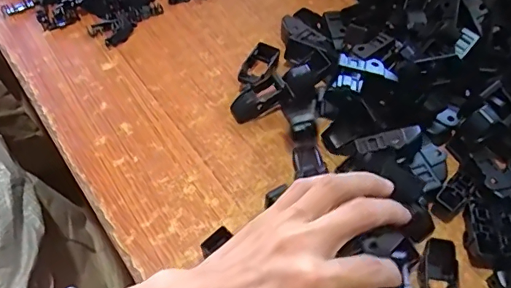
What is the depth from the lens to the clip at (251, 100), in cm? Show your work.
Edge pixels: (232, 115), (285, 82)
True span parallel to the image plane ≈ 5.3 cm
Span in the image = sqrt((285 - 232)^2 + (115 - 82)^2) = 62 px
Focal length ≈ 470 px
Depth = focal length * true span / span in the image = 470 * 5.3 / 62 = 40.2 cm
